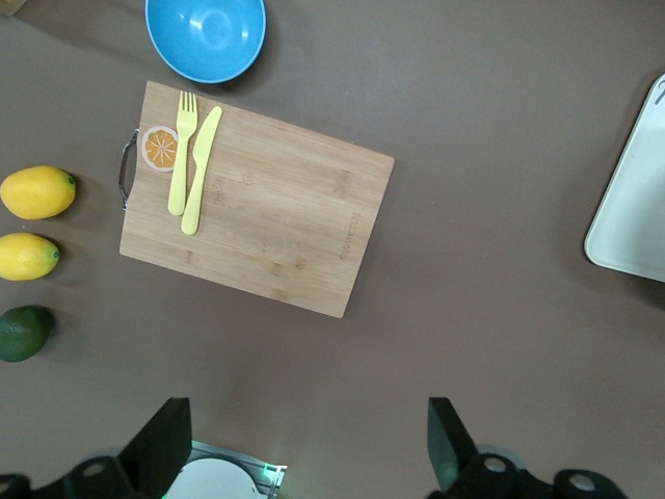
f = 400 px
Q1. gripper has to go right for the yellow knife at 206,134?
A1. No

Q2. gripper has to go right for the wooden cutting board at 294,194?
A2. No

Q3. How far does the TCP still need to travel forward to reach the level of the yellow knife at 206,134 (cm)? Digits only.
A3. 37.0

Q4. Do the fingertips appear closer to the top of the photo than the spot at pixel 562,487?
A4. Yes

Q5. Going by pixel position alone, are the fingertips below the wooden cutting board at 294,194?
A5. Yes

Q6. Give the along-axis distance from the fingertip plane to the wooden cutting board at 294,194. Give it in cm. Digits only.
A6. 38.7

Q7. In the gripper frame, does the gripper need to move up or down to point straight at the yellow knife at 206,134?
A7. up

